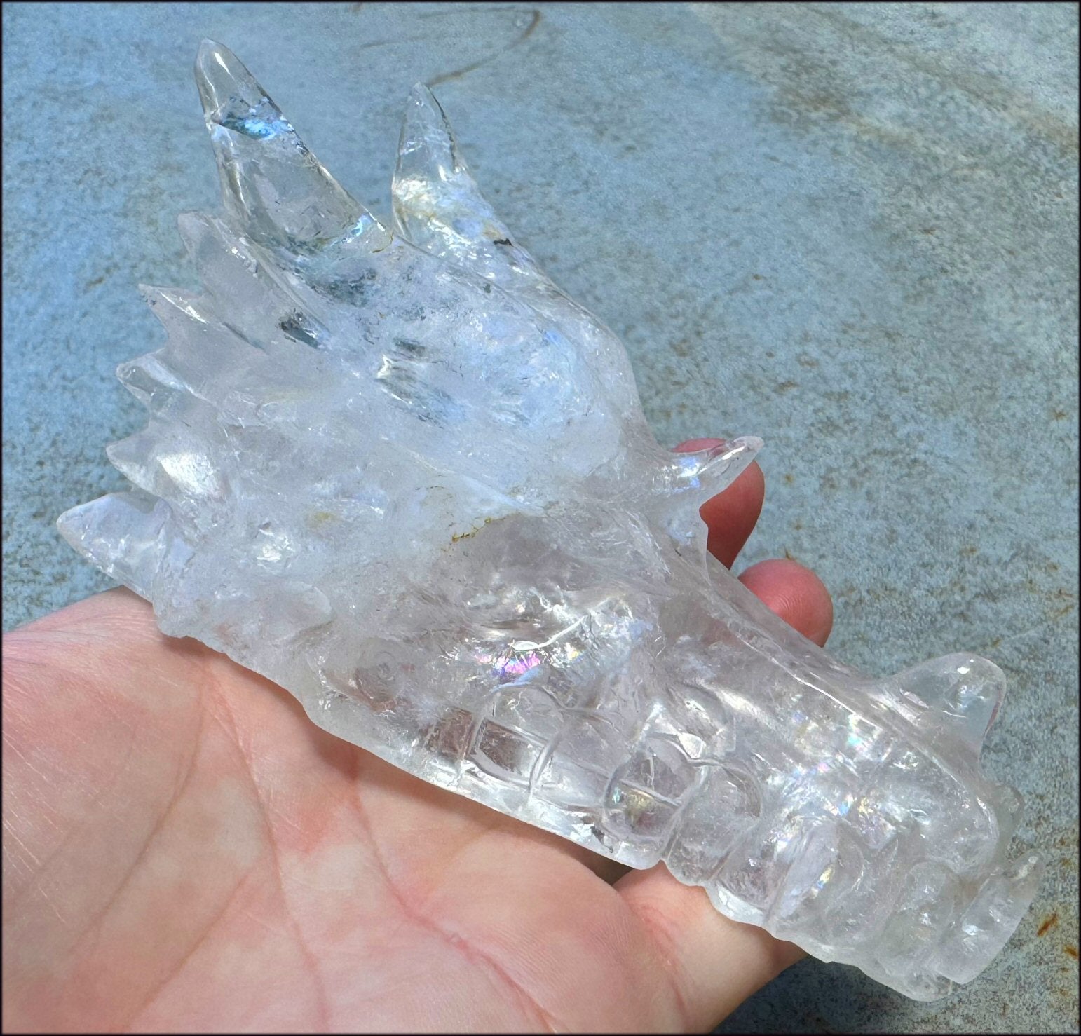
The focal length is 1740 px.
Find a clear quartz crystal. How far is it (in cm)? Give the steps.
Pixel: (521, 565)
Edges: (181, 231), (990, 958)
Size in pixels = √((990 - 181)² + (958 - 231)²) = 1088 px
Real size ≈ 16.5 cm
Depth = focal length × real size / size in pixels = 1740 × 16.5 / 1088 = 26.4 cm
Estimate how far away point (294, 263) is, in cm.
26.1
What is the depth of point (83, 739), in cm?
24.9
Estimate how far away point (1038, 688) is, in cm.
35.1
